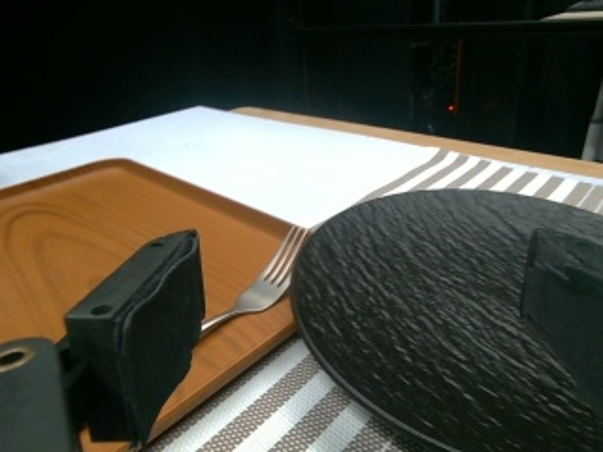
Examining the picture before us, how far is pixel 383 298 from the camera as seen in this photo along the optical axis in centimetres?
20.8

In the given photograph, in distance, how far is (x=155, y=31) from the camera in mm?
1029

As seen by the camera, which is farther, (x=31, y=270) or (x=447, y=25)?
(x=447, y=25)

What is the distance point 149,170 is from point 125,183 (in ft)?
0.097

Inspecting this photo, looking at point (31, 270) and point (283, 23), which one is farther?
point (283, 23)

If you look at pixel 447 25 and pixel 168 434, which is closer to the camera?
pixel 168 434

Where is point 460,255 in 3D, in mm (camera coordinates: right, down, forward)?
(96, 18, 241)

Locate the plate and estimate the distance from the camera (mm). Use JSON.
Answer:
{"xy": [492, 311], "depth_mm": 199}

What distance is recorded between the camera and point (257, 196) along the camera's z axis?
388 mm

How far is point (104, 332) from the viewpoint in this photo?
6.4 cm

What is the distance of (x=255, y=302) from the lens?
0.242m

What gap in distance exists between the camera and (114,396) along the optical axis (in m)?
0.067

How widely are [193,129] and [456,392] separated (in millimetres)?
567

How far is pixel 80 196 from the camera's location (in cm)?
42.1

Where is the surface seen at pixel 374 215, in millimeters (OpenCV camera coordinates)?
(49, -7, 271)

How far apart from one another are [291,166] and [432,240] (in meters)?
0.231

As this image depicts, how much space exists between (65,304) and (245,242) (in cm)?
12.1

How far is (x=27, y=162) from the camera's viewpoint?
548 mm

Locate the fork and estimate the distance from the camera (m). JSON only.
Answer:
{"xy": [266, 283], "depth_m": 0.257}
